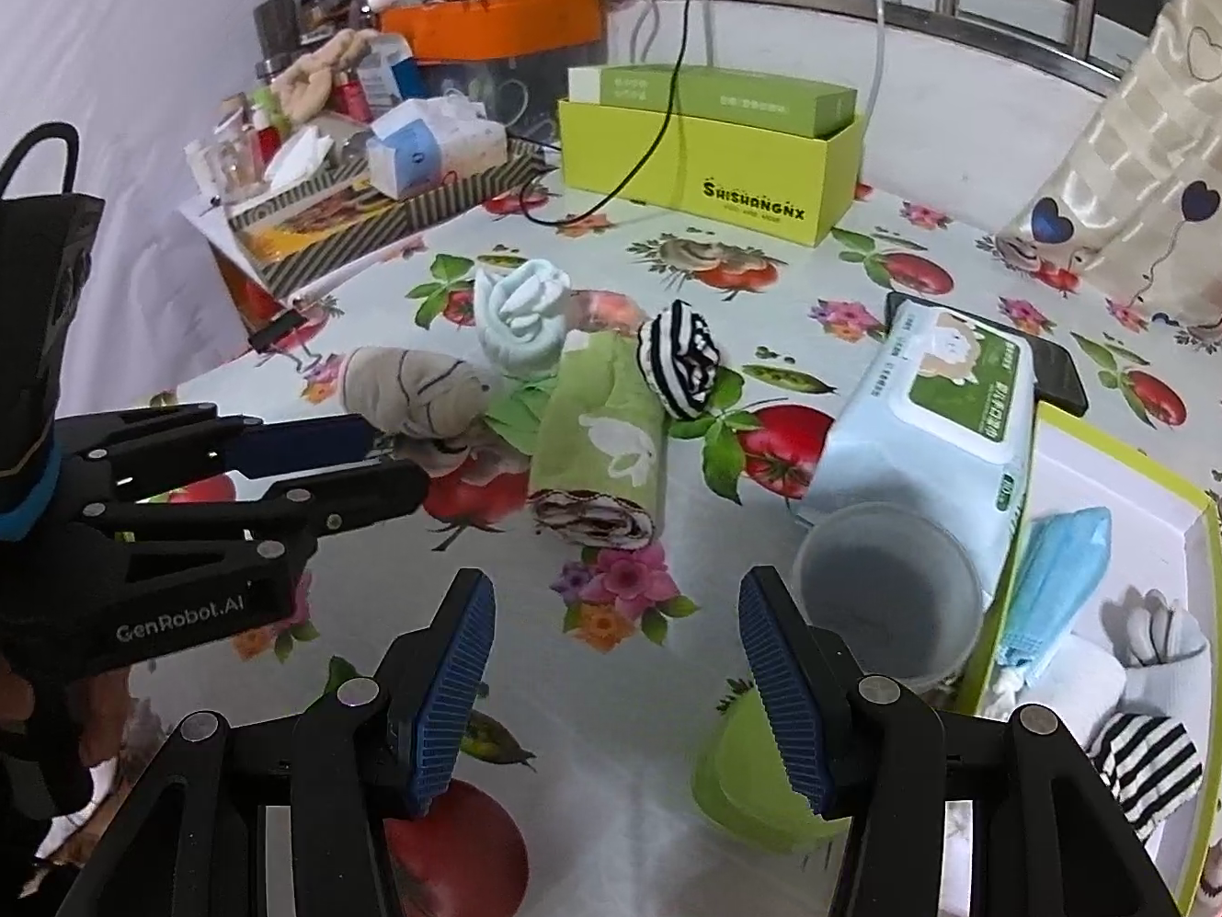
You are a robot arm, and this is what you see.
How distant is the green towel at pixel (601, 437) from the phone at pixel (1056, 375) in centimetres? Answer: 32.4
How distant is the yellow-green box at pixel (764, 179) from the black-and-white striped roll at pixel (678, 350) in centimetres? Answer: 25.8
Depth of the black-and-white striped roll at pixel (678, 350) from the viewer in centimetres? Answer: 25.8
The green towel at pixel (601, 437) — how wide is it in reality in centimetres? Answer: 5.8
